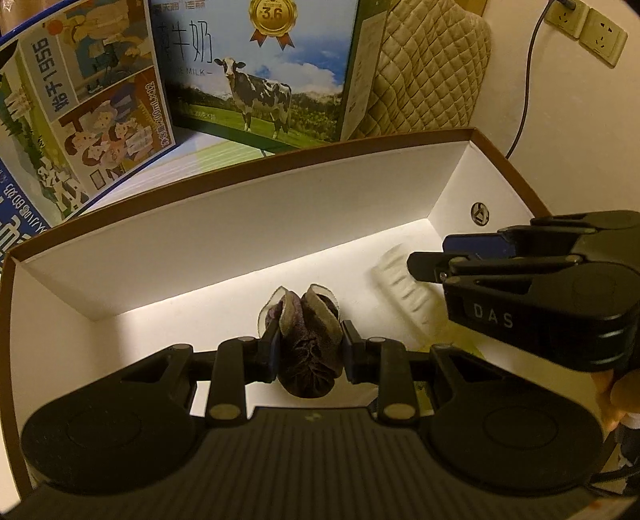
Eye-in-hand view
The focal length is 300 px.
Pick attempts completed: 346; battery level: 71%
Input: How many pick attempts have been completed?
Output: 346 pick attempts
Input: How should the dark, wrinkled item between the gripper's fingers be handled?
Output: Hold it with a light, steady squeeze so that it isn't crushed or dropped.
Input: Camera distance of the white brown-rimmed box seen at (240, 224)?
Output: 18.4 cm
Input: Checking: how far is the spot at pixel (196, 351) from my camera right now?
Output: 20.6 cm
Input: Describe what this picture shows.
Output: A black gripper holds a dark, wrinkled object over an open white box with a brown rim, with a second black device marked DAS at the right and printed cartons, one showing a cow, behind the box.
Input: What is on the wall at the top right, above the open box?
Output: Pale electrical outlets are on the wall, with a dark cable plugged into one of them.
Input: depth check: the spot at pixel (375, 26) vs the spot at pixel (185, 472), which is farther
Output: the spot at pixel (375, 26)
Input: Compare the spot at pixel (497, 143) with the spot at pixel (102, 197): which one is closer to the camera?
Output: the spot at pixel (102, 197)
